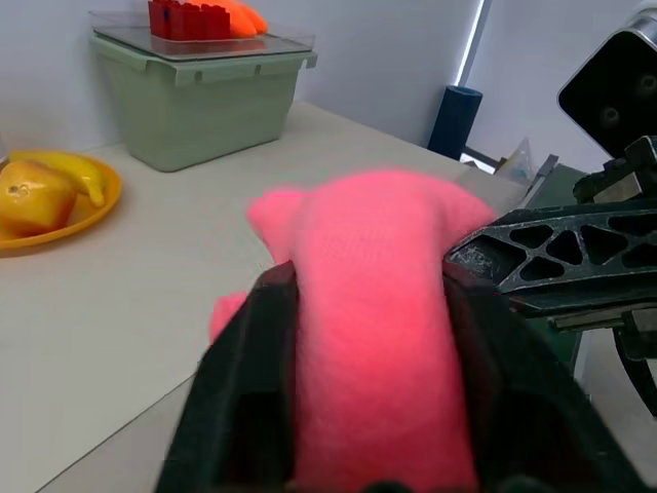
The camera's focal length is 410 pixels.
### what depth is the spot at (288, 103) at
65.2 cm

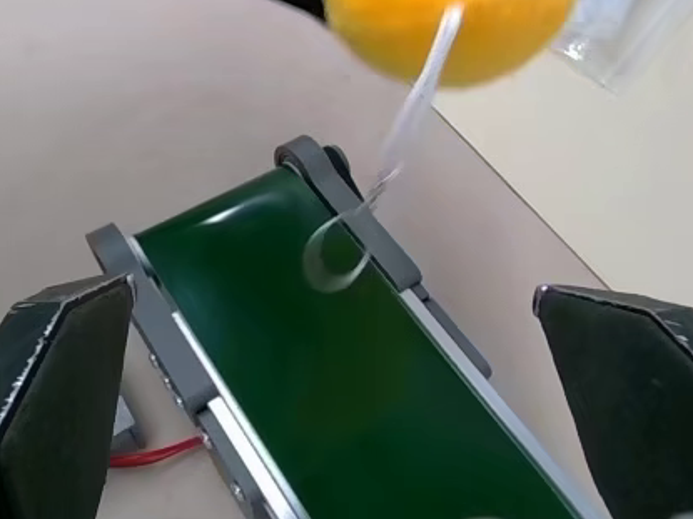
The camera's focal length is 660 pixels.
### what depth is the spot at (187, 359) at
24.0 cm

